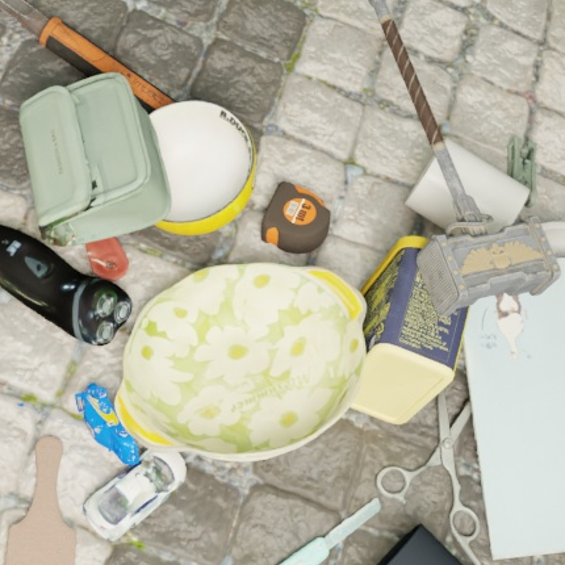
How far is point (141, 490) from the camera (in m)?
0.907
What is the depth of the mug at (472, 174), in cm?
113.7
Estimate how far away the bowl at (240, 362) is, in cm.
95.7
